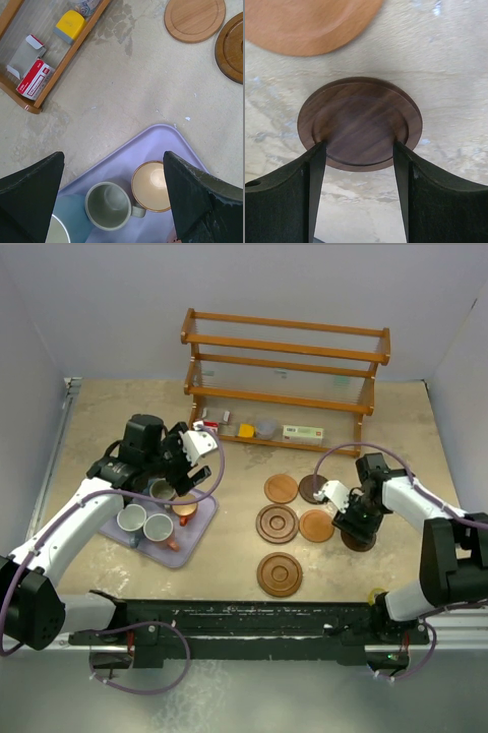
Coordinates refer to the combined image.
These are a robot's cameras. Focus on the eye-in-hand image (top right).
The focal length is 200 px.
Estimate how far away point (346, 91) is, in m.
0.121
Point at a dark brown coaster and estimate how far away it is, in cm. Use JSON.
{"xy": [360, 116], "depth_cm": 13.2}
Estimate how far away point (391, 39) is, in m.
0.106
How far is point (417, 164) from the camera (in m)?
0.097
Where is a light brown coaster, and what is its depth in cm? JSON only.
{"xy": [292, 23], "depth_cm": 9.5}
